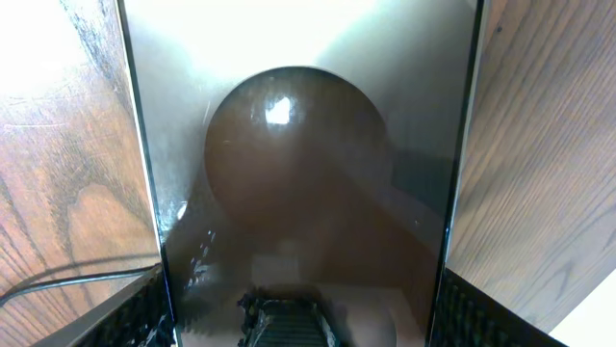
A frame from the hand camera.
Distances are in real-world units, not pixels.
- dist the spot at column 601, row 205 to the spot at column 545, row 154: 14.0 centimeters
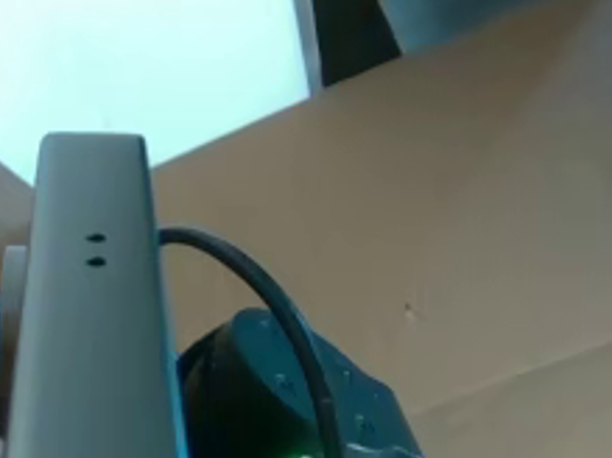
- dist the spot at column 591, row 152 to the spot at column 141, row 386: 109.0 centimeters
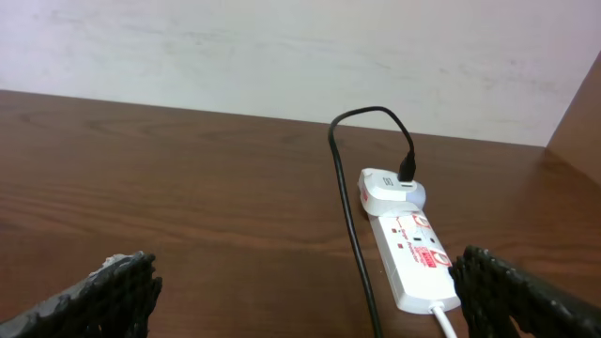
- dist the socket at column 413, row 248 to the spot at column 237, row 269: 17.9 centimeters
